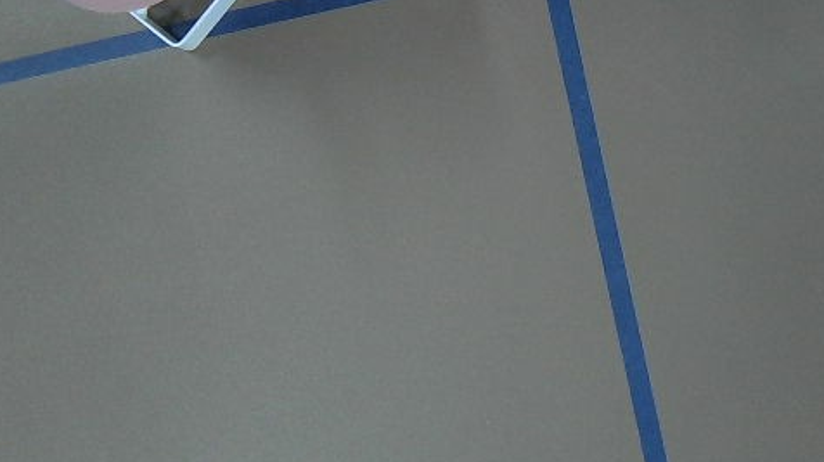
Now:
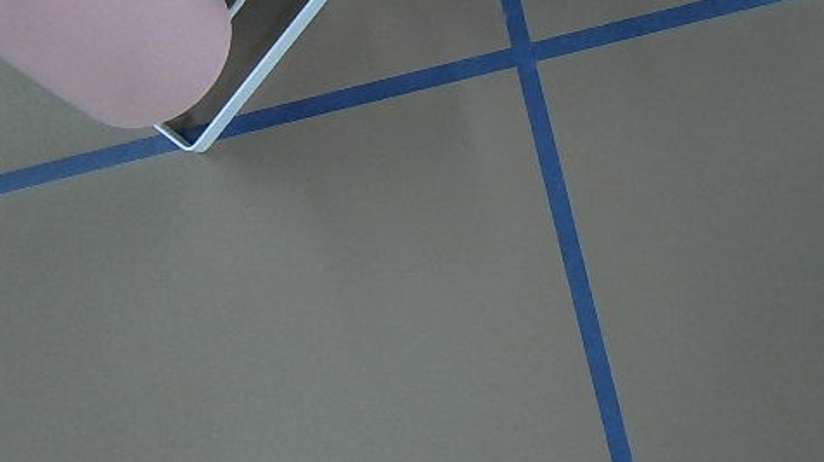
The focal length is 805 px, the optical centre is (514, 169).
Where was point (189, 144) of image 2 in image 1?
[176, 40]
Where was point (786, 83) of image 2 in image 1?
out of view
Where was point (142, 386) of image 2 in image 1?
[125, 303]
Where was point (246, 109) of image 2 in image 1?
[240, 4]
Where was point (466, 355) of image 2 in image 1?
[477, 278]
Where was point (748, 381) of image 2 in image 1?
[780, 312]
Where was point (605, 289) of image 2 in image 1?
[628, 211]
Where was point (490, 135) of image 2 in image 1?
[509, 40]
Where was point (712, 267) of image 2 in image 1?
[746, 189]
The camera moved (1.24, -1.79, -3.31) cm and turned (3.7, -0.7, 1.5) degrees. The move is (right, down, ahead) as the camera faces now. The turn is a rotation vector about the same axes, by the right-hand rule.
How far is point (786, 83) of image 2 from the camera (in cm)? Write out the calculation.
In image 1: out of view, so can't triangulate
Estimated depth ≈ 39.5 cm
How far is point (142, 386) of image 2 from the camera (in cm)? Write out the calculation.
In image 1: (125, 303)
Lens distortion: small
Corrected for the turn = (125, 303) rotated by (-3.7, 0.7, -1.5) degrees = (136, 366)
Parallax in y = 366 - 386 = -20 px
Pixels from centre = 366 - 169 = 197 px
Depth = (focal length · move down - pixels from centre · move ahead) / parallax = (805 · (-1.79) - 197 · (-3.31)) / (-20) = (-1440.95 - (-652.07)) / (-20) = -788.88 / (-20) = 39.4 cm
